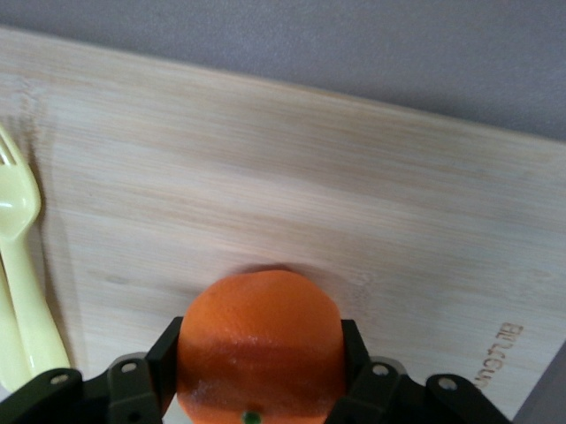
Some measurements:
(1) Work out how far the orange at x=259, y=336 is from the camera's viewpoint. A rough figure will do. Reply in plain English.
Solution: The estimated depth of the orange at x=259, y=336 from the camera is 121 millimeters.
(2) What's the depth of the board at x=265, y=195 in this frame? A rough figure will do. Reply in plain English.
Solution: From the lens, the board at x=265, y=195 is about 150 millimeters away.
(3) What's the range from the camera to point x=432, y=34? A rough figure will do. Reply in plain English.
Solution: Seen from the camera, point x=432, y=34 lies at a depth of 133 millimeters.
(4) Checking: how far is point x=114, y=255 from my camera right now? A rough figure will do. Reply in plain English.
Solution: The camera is separated from point x=114, y=255 by 168 millimeters.
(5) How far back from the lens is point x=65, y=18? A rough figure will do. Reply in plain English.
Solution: Seen from the camera, point x=65, y=18 lies at a depth of 142 millimeters.
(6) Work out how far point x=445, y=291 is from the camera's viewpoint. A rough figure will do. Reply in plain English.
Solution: The camera sees point x=445, y=291 at a depth of 161 millimeters.
